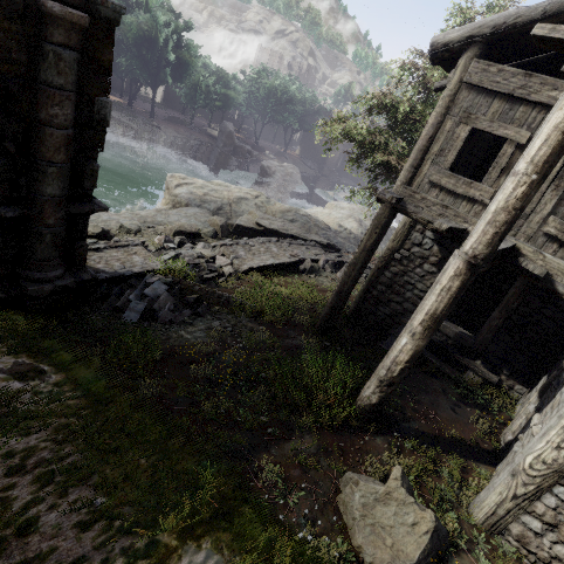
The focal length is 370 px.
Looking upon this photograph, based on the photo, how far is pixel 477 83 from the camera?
710cm

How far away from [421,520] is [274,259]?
11684 mm

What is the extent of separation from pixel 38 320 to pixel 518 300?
1052cm

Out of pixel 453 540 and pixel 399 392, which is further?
pixel 399 392

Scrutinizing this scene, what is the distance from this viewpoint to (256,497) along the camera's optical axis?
4.84 meters

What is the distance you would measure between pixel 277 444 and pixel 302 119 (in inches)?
2671

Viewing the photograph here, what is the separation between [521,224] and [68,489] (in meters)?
8.19

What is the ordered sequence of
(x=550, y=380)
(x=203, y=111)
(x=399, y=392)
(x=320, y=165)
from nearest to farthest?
(x=550, y=380)
(x=399, y=392)
(x=203, y=111)
(x=320, y=165)

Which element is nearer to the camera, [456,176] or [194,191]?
[456,176]

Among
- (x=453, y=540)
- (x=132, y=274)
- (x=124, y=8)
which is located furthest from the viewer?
(x=132, y=274)

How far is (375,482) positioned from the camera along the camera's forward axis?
5228mm

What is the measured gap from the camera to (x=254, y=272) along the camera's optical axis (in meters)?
14.3

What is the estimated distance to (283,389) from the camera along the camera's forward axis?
7269mm

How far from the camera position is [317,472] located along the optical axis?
559cm

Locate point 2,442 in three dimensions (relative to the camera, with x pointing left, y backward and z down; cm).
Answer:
(328, -449, 188)

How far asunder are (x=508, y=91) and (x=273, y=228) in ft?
43.9

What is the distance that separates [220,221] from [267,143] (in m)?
58.4

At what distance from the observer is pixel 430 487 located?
588 centimetres

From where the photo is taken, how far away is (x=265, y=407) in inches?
258

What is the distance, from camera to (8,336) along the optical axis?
6.44 metres

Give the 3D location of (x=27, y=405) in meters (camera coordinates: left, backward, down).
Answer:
(3.43, -5.13, 1.65)

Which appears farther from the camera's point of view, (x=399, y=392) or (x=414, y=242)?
(x=414, y=242)

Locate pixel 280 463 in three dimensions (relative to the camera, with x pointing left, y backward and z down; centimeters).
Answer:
(2, -559, 267)
